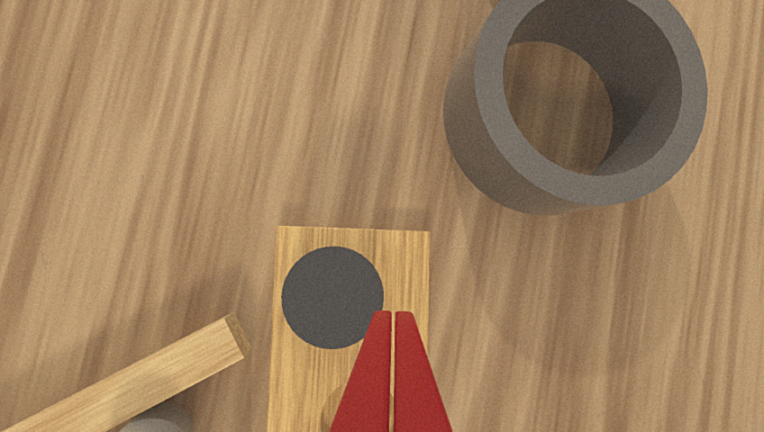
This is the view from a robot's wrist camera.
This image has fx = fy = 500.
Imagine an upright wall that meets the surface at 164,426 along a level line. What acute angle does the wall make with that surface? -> Approximately 0°.
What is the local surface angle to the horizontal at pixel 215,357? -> Approximately 0°.
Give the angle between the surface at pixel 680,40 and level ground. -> Approximately 0°.
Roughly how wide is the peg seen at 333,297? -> Approximately 3.4 cm.
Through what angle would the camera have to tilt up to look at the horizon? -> Approximately 81°.
